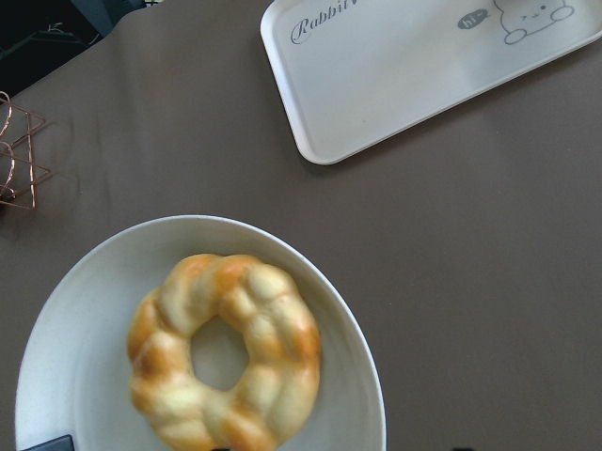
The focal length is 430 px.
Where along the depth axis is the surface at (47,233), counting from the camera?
I'd estimate 0.610 m.
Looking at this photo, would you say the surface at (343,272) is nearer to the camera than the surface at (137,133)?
Yes.
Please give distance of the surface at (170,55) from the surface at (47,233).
Around 0.301 m, point to point.
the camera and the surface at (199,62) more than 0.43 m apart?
Yes.
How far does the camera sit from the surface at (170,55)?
It's 0.575 m away.
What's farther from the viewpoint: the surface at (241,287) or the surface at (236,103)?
The surface at (236,103) lies farther out.
